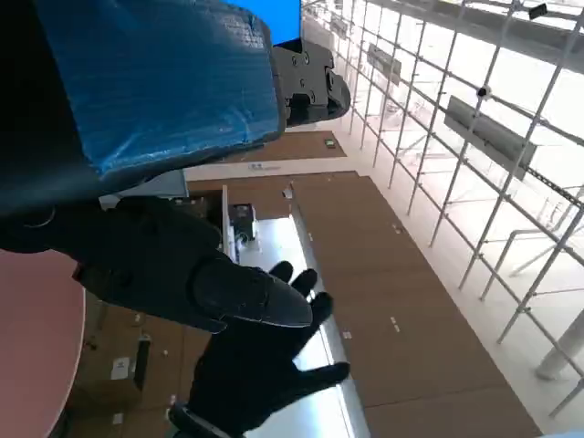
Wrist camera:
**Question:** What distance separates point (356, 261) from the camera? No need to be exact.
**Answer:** Approximately 313 centimetres

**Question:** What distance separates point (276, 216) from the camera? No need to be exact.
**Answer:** Approximately 370 centimetres

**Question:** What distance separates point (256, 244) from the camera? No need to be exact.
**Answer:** Approximately 342 centimetres

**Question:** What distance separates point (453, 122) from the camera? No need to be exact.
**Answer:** Approximately 378 centimetres

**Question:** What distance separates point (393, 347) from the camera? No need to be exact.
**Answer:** Approximately 249 centimetres

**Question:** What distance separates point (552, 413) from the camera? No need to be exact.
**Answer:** Approximately 240 centimetres

